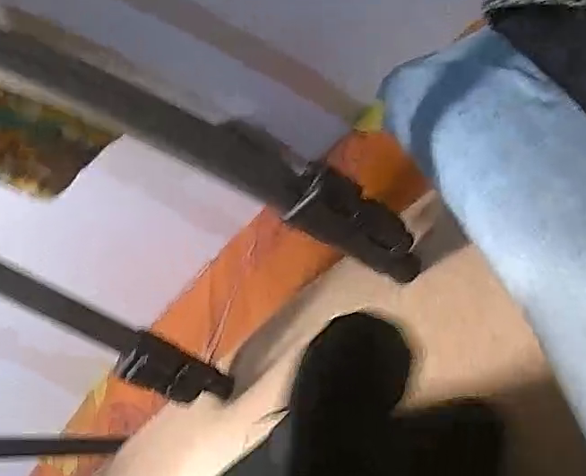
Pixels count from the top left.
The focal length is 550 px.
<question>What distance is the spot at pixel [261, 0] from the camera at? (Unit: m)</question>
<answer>0.226m, roughly.</answer>
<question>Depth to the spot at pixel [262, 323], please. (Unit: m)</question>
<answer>It's roughly 0.252m from the lens.</answer>
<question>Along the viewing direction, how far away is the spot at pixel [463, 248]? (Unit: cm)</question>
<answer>About 17.5cm.</answer>
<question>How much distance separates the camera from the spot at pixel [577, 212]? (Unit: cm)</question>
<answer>10.6cm.</answer>
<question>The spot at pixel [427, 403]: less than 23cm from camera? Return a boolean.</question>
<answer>true</answer>
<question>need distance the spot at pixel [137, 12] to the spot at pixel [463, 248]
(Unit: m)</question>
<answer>About 0.167m apart.</answer>
